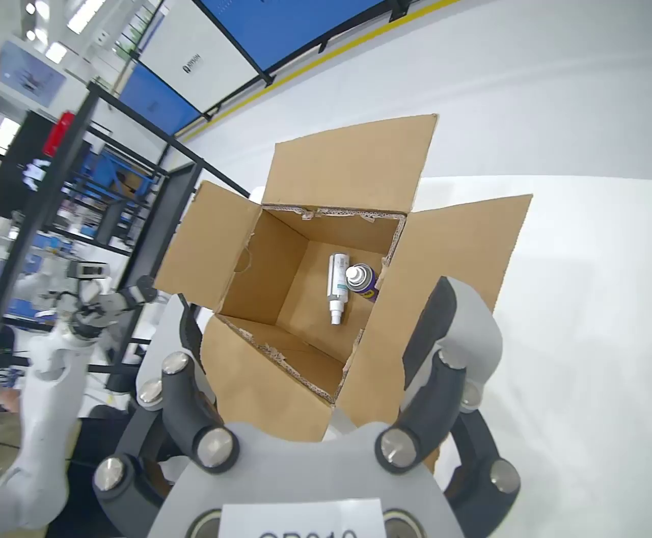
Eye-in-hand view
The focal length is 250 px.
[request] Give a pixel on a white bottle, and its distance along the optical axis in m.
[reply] [335, 285], 0.46 m
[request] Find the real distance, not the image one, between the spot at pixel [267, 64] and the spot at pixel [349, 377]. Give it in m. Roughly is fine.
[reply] 3.19 m
